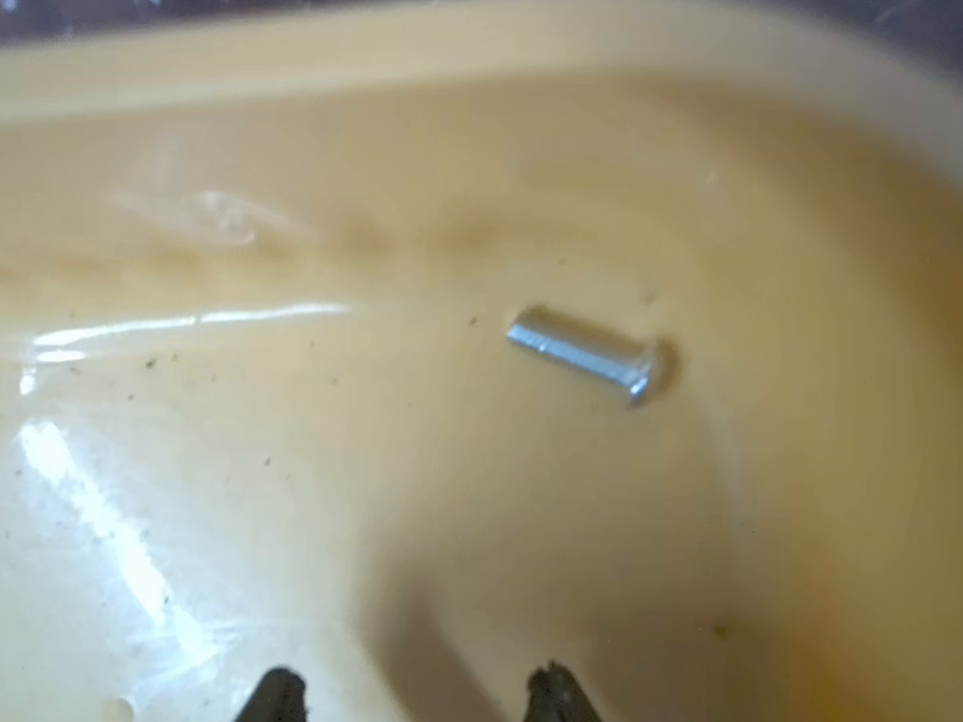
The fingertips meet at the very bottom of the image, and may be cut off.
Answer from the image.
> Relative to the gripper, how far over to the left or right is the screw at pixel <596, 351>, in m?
right 0.030 m
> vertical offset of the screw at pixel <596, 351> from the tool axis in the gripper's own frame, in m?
up 0.037 m
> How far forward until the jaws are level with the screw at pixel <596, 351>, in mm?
33 mm
